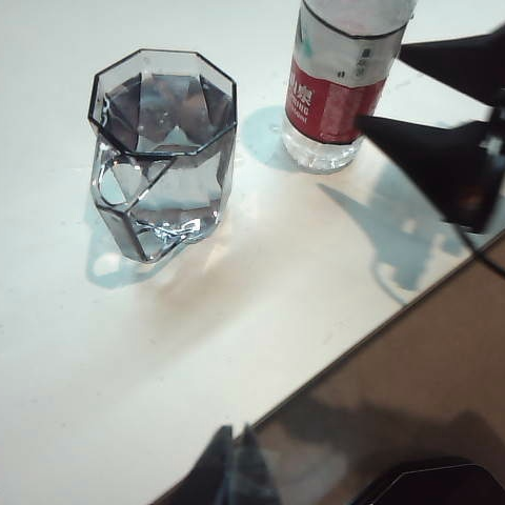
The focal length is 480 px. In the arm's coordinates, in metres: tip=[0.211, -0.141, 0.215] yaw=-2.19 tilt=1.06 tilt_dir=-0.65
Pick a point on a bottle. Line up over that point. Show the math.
Bottle: pixel (349, 39)
Going straight down, the gripper lands: below the picture
Gap right in the picture ≈ 0.048 m
Gap up in the picture ≈ 0.233 m
Picture right, in the arm's axes = (cos(yaw), sin(yaw)) = (cos(-2.19), sin(-2.19)) = (-0.580, -0.814)
Picture up, in the arm's axes = (-sin(yaw), cos(yaw)) = (0.814, -0.580)
Move = gap right × picture right + gap up × picture up = 0.048 × (-0.580, -0.814) + 0.233 × (0.814, -0.580) = (0.162, -0.174) m
New position = tip + move = (0.211, -0.141) + (0.162, -0.174) = (0.373, -0.315) m
Length of the move = √(0.162² + (-0.174)²) = 0.238 m
Lined up to begin with (within 0.02 m)? 0.238 ≥ 0.02, so no
